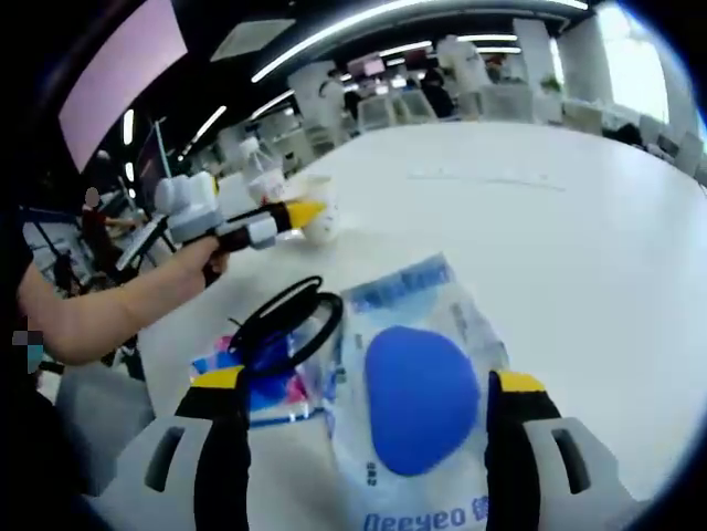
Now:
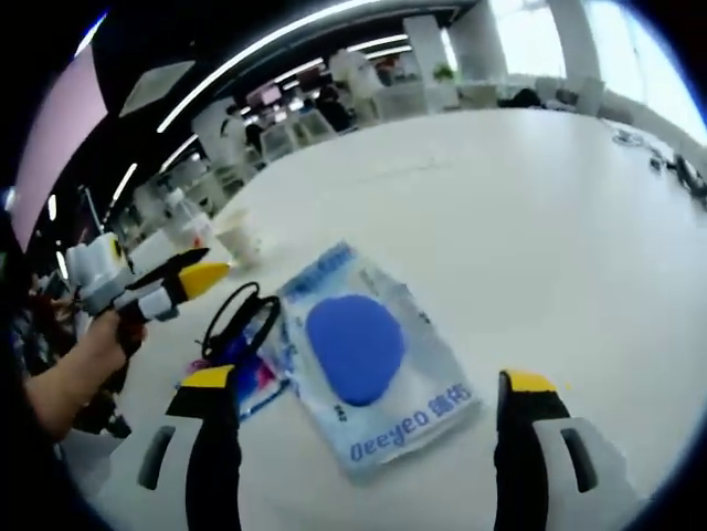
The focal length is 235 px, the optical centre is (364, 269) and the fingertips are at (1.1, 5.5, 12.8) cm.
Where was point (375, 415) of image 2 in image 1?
[408, 491]
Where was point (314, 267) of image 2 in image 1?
[397, 277]
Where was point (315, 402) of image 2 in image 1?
[346, 449]
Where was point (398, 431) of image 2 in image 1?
[427, 522]
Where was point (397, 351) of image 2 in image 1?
[464, 426]
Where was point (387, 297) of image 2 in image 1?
[476, 350]
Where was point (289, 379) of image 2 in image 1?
[325, 410]
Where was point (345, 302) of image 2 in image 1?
[423, 338]
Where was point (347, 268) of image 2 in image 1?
[437, 293]
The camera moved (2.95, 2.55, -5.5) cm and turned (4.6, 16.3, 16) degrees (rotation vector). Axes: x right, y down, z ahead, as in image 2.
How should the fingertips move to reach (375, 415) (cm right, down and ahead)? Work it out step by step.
Same point in image 1: (408, 491)
Lens distortion: too large to triangulate
Estimated depth: about 14.3 cm
Right of the camera: about 0.8 cm
Down from the camera: about 10.3 cm
From the fingertips = (right, down, depth) - fingertips = (0.8, 10.3, 14.3) - (1.1, 5.5, 12.8) = (-0.3, 4.8, 1.5) cm
Between the fingers? no
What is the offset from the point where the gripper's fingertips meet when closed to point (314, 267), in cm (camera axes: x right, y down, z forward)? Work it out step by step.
Same point in image 1: (397, 277)
Lens distortion: small
With the camera's turn undone = (397, 277) rotated by (-4.6, -16.3, -16) degrees = (334, 296)
Shift in y = 296 - 267 = 29 px
Pixels from centre = 296 - 269 = 27 px
Depth = (focal length * move down - pixels from centre * move ahead) / shift = (235 * 2.55 - 27 * (-5.5)) / 29 = (599.25 - (-148.5)) / 29 = 747.75 / 29 = 25.8 cm
Right of the camera = (x - centre x) * depth / focal length = (314 - 364) * 25.8 / 235 = -5.5 cm
Down from the camera = (y - centre y) * depth / focal length = (267 - 269) * 25.8 / 235 = -0.2 cm
From the fingertips = (right, down, depth) - fingertips = (-5.5, -0.2, 25.8) - (1.1, 5.5, 12.8) = (-6.6, -5.7, 13.0) cm
Between the fingers? no
